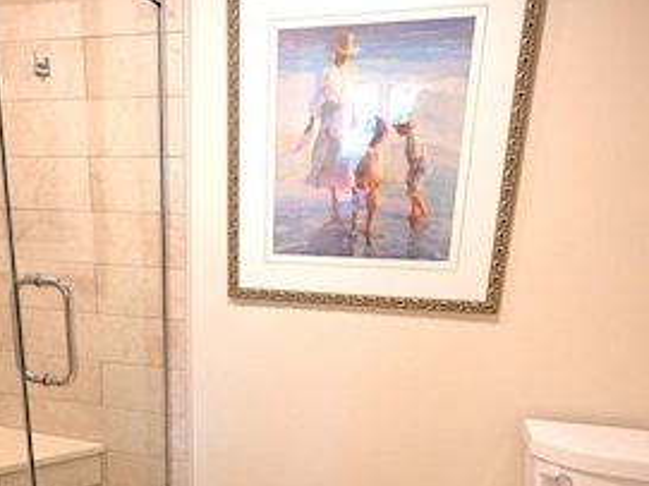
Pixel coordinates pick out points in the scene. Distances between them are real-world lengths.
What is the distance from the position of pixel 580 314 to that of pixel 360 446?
678 mm

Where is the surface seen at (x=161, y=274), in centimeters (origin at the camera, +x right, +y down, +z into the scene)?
(-51, 10, 175)

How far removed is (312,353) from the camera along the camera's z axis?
5.64ft

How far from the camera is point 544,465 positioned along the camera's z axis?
5.02 ft

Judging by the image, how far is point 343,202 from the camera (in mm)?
1643

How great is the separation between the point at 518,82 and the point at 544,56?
0.08 meters

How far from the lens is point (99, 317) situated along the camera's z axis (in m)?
1.73

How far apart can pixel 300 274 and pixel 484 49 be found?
2.24ft

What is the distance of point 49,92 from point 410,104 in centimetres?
101

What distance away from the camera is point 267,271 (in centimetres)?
169

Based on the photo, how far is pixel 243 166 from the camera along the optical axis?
5.46 feet

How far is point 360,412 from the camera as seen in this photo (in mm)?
1730

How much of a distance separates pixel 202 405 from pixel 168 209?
2.04 ft

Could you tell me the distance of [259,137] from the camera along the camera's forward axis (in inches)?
64.9

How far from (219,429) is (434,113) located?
3.57 feet

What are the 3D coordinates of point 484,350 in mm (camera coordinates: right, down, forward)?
(413, 303, 1671)

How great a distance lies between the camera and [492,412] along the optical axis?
169 cm

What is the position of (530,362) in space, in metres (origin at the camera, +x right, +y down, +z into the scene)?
(0.52, 0.33, 1.66)
